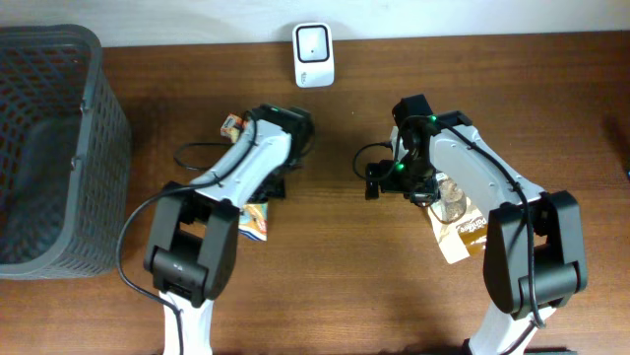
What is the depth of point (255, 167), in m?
0.57
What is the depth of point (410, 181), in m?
0.78
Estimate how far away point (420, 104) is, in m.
0.74
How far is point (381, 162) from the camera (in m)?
0.82
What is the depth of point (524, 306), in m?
0.49
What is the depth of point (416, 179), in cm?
76.9
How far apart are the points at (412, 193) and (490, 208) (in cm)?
28.8
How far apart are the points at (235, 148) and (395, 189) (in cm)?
32.9
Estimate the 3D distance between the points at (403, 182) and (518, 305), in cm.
34.0
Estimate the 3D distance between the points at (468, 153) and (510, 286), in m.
0.18
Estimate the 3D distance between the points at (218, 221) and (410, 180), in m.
0.40
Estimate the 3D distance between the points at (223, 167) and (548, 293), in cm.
40.0
